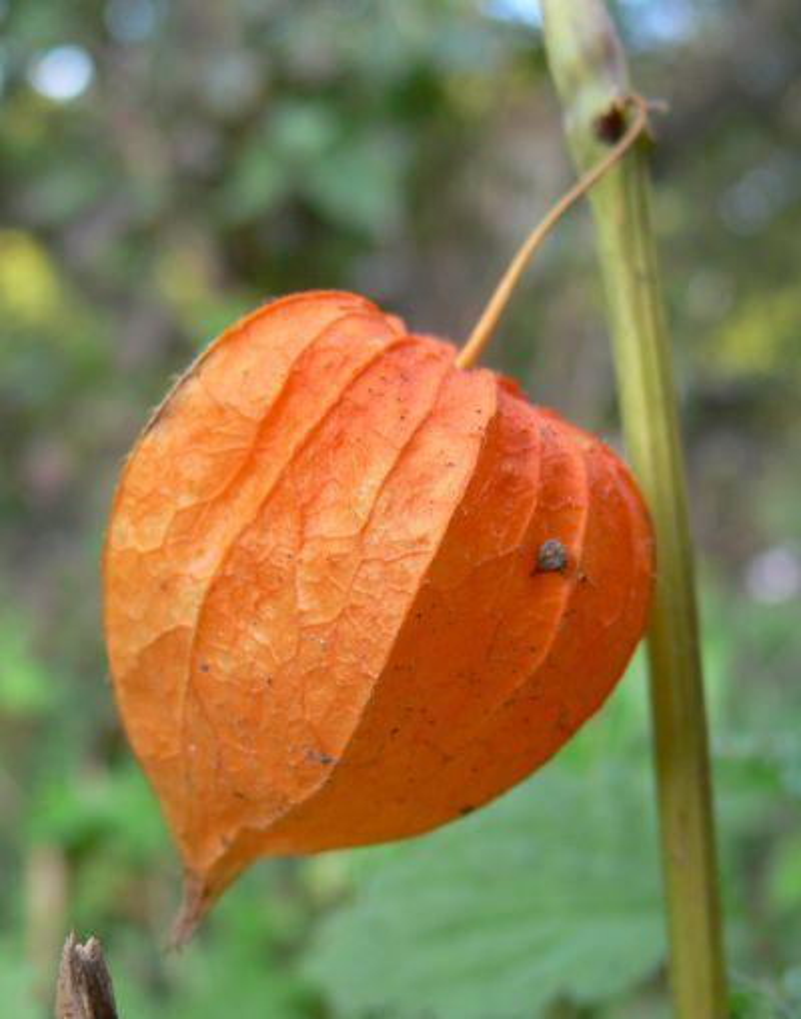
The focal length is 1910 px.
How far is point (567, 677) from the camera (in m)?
0.158
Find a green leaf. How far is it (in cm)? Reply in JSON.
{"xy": [505, 905], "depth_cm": 22.7}
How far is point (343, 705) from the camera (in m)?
0.153
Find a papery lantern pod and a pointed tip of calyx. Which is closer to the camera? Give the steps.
Papery lantern pod: pixel (357, 587), depth ≈ 15.4 cm
Pointed tip of calyx: pixel (191, 911), depth ≈ 17.4 cm
Compare the depths: 15.4 < 17.4
Answer: papery lantern pod
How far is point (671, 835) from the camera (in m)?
0.165
